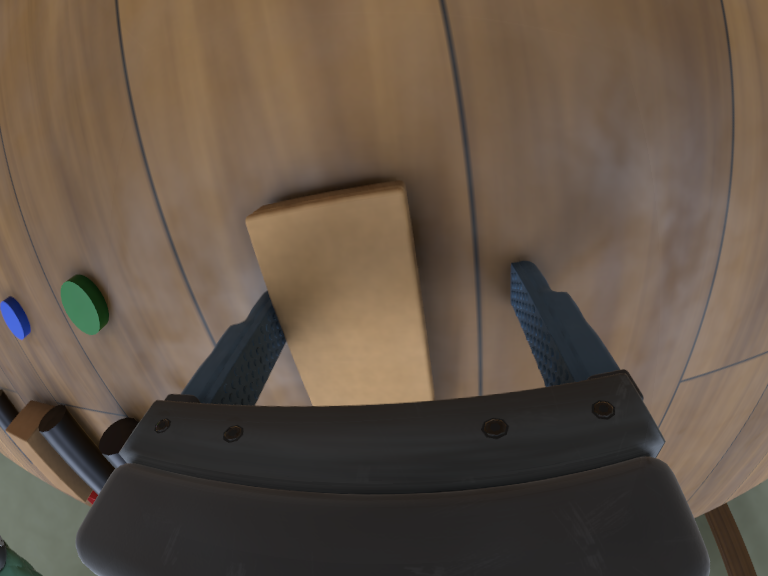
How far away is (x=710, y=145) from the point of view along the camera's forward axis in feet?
0.337

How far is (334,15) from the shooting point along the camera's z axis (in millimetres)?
100

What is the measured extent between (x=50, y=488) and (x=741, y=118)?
384.6 centimetres

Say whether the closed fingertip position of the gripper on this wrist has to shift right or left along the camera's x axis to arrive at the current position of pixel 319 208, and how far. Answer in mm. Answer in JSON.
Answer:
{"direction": "left", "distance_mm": 28}

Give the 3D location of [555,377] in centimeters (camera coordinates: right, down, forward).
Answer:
(5.0, 2.6, 9.2)

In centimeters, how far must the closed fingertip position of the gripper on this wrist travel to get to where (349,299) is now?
2.6

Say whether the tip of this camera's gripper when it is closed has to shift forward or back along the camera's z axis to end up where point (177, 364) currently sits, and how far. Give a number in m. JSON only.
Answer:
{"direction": "forward", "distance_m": 0.036}

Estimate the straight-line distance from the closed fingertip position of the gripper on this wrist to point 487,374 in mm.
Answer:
65

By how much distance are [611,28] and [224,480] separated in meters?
0.183

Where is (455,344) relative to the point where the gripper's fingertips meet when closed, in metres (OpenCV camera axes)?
(0.028, 0.024, 0.010)

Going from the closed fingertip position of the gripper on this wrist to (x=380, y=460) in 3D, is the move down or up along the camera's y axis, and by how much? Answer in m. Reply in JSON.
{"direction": "down", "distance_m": 0.026}

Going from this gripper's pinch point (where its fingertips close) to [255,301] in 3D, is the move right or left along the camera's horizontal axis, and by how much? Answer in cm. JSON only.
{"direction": "left", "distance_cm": 6.7}

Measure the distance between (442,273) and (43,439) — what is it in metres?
0.437

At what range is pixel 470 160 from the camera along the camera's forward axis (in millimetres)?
123

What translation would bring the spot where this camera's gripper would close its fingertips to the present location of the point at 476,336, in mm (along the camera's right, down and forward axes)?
(38, 20, 7)

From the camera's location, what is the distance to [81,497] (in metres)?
0.251

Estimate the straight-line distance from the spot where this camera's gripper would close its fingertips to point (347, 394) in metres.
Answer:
0.053

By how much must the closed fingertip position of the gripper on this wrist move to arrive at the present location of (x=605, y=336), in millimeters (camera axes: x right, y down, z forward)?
(108, 22, 2)

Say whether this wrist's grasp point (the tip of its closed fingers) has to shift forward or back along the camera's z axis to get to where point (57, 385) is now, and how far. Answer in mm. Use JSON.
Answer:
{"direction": "forward", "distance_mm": 80}

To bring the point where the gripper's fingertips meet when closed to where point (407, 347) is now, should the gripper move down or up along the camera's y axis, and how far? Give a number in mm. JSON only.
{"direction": "down", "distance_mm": 21}
